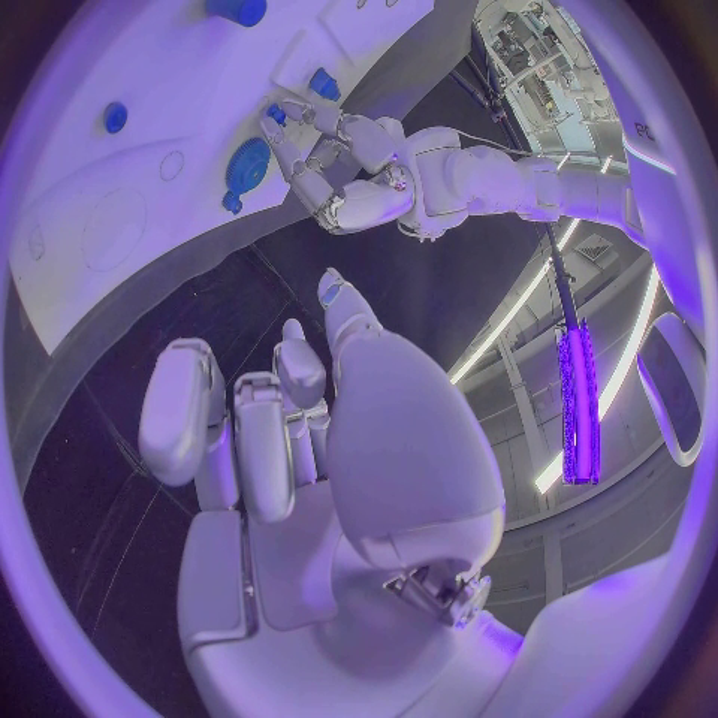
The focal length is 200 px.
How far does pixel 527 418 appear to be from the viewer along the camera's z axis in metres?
1.581

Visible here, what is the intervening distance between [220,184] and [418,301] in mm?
886

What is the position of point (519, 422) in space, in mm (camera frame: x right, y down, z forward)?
(2017, 629, 1894)

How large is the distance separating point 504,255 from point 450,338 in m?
0.458

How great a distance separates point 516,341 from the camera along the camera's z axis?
2723mm

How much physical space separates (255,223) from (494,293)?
1.100 meters

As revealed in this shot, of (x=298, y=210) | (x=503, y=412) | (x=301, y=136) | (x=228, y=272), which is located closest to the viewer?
(x=301, y=136)

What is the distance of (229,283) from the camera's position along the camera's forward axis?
620 millimetres

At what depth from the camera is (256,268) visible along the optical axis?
27.93 inches

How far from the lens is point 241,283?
0.660 meters

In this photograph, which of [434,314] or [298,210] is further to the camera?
[434,314]

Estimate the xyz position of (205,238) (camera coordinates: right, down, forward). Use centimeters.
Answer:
(-19.9, -12.9, 21.4)

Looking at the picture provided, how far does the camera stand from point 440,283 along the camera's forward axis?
0.880 metres

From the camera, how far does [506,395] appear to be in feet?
6.953

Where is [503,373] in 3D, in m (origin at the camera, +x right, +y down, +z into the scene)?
(2.011, 0.169, 2.248)

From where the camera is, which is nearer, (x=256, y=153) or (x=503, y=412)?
(x=256, y=153)

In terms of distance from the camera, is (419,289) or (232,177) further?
(419,289)

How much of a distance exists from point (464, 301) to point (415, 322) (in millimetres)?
277

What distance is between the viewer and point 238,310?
0.657 m

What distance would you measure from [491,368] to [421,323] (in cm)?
216.7

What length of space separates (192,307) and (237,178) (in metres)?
0.503

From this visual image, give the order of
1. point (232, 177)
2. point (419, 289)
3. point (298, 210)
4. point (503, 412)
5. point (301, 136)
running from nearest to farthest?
point (232, 177), point (301, 136), point (298, 210), point (419, 289), point (503, 412)

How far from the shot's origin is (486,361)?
2.548 m
